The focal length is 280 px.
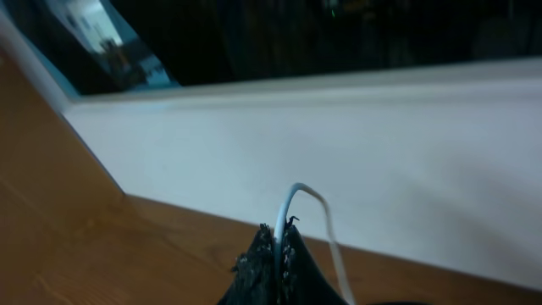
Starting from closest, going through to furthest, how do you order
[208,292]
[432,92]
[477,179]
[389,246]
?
[432,92], [477,179], [389,246], [208,292]

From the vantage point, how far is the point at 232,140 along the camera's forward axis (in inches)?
22.21

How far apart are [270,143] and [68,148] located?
759mm

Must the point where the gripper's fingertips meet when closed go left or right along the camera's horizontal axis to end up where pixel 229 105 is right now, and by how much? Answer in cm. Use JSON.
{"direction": "left", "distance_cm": 7.1}

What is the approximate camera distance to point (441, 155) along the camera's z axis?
388mm

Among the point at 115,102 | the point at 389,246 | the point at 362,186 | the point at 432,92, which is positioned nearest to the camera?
the point at 432,92

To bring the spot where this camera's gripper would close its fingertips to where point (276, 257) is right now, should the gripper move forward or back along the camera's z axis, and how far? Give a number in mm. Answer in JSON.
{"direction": "back", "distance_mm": 18}

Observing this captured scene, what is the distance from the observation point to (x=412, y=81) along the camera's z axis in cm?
36.6

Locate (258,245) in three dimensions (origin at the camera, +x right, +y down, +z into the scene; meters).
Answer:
(-0.003, 0.029, 0.085)

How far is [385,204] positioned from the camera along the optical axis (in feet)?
1.603

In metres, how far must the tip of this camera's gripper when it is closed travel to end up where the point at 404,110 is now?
0.346

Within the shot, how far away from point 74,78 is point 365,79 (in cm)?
88.9

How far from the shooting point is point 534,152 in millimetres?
336

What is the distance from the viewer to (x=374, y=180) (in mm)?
465

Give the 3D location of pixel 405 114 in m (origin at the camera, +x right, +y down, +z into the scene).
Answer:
(0.187, -0.050, 0.375)

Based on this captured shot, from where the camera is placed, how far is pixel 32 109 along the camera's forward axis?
2.687 ft

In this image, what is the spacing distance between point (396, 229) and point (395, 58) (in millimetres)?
306

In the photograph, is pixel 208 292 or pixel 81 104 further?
pixel 81 104

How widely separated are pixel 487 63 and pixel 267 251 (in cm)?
43.3

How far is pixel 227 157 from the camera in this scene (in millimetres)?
609

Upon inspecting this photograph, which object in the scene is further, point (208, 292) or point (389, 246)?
point (208, 292)

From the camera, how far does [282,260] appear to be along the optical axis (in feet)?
0.242

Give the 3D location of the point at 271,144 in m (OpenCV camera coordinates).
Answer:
(0.006, -0.013, 0.520)

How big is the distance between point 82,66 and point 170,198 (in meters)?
0.471

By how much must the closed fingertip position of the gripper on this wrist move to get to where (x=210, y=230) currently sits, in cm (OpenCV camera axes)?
(-16.0, 18.5, 66.5)

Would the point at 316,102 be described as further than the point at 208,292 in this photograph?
No

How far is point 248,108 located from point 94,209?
79.3cm
